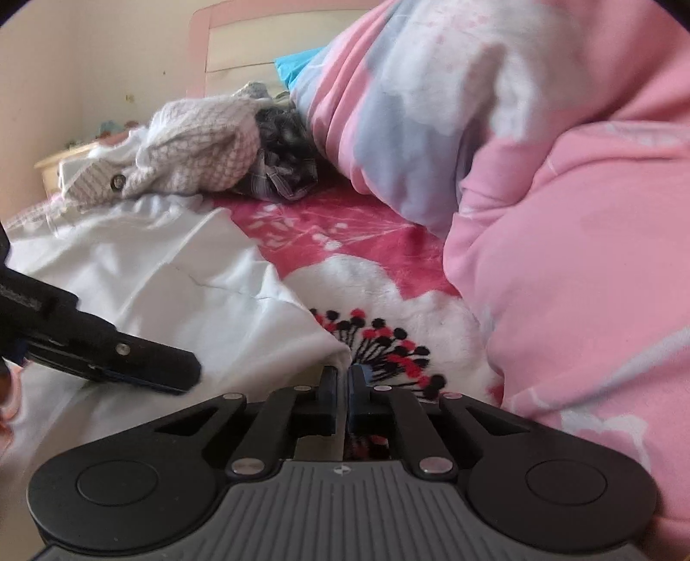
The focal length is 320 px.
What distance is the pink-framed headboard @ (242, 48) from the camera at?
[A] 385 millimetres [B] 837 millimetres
B

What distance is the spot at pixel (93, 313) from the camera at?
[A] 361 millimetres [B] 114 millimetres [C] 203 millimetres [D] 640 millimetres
C

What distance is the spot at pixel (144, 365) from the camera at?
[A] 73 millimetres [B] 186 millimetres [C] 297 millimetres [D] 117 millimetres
D

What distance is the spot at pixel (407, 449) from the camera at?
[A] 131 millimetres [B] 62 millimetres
B

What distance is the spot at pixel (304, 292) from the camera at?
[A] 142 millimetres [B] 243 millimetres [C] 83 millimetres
B

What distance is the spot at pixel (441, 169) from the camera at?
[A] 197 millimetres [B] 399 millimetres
A

